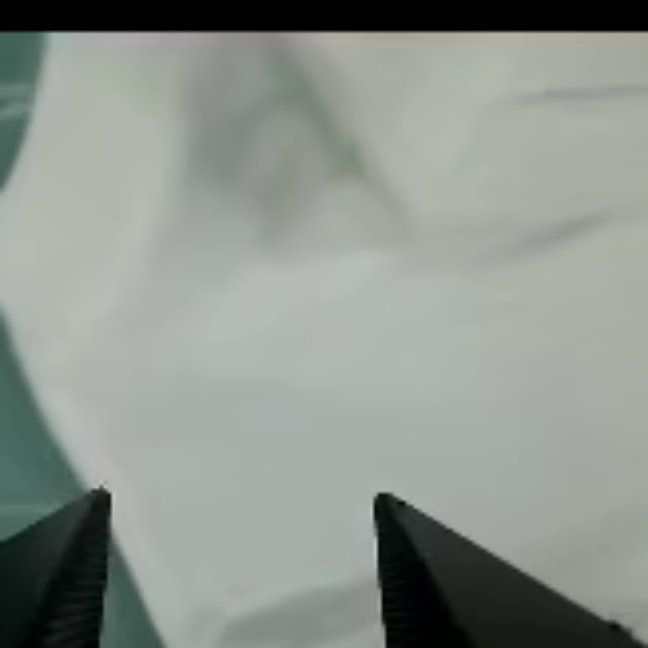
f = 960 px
Find the distance between the spot at pixel column 550, row 467 and the camera.
Answer:
Around 12 inches.
How much is the distance from the spot at pixel column 542, row 300 to the spot at pixel column 518, row 101?
Answer:
approx 2 inches
Does the gap between the lens and the spot at pixel column 542, row 300 exceed 13 inches?
Answer:
no
ok so the spot at pixel column 606, row 304 and the spot at pixel column 518, row 101, which one is further away from the camera in this shot
Answer:
The spot at pixel column 606, row 304 sits farther back.
Give me the range from the camera to the spot at pixel column 375, row 89.
Answer:
I'd estimate 8 inches.
Please tell me the depth of the spot at pixel column 37, row 153 as seen from the camera.
Answer:
8 inches.
